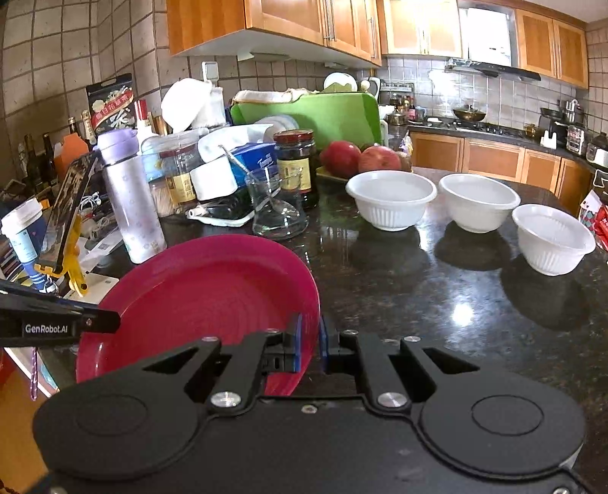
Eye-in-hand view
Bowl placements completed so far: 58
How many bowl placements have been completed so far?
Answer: 58 placements
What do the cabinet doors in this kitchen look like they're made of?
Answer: They appear to be made of wood.
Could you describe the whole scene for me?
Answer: This is a kitchen seen from just behind a black gripper, with a shiny dark countertop stretching ahead. A large red dish sits on the left near a clutter of bottles, jars and containers, while three white bowls stand in a row on the right. Tiled walls, cabinets and a stove fill the background.
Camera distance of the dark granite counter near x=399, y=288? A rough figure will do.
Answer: 289 mm from the camera.
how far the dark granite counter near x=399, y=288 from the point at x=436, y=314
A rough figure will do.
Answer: Estimated: 52 mm.
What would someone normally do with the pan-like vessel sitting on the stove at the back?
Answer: Cook food
